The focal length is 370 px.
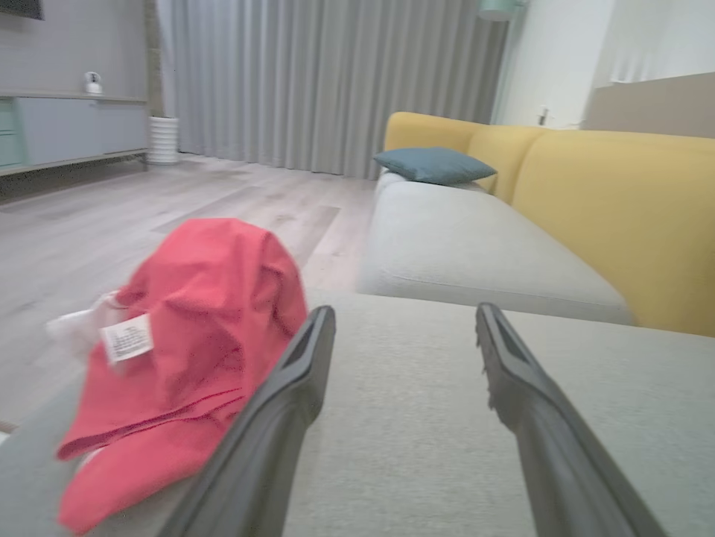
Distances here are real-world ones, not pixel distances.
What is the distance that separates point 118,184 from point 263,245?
103.18 inches

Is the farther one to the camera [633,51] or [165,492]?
[633,51]

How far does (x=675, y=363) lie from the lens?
38.7 cm

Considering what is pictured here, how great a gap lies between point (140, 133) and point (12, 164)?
3.243 ft

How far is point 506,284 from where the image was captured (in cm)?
67.9

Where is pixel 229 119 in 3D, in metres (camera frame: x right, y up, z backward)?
(-1.229, 1.439, -3.739)

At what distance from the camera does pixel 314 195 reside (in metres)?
2.827

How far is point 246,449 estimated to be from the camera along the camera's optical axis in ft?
0.209

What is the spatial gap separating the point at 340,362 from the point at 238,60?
391.7 centimetres

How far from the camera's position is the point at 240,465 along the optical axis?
6.1cm

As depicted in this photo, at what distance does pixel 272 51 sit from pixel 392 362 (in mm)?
3845

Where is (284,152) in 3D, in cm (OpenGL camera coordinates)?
(-71.1, 115.7, -380.3)

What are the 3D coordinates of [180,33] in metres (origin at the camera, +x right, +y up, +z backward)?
(-1.588, 2.126, -3.510)

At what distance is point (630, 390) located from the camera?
1.083ft

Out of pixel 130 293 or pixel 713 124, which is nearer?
pixel 130 293

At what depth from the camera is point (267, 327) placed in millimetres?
254

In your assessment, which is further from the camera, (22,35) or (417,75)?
(417,75)

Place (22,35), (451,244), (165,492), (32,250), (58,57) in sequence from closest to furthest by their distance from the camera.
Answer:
1. (165,492)
2. (451,244)
3. (32,250)
4. (22,35)
5. (58,57)

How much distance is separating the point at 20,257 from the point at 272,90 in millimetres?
2809

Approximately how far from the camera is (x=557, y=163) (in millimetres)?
1214

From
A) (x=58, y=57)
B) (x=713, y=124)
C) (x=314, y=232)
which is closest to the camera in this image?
(x=713, y=124)

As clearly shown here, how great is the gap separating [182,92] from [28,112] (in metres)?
2.037

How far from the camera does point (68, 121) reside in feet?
6.932
